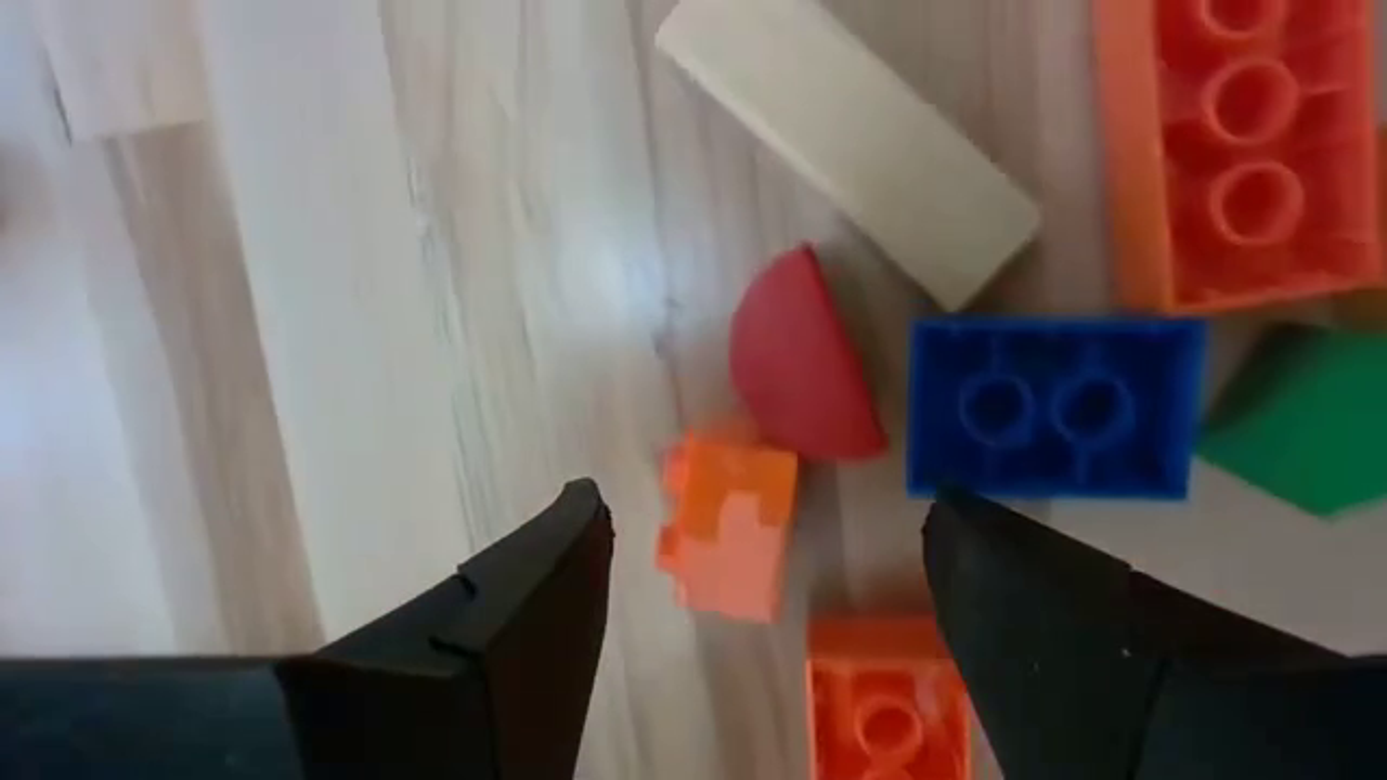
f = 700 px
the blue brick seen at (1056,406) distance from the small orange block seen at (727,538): 6.1 cm
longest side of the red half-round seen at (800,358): 3.4 cm
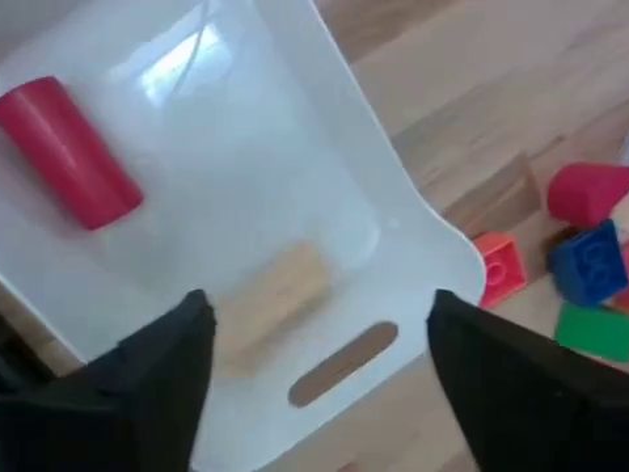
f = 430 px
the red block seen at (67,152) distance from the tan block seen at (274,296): 12.5 cm
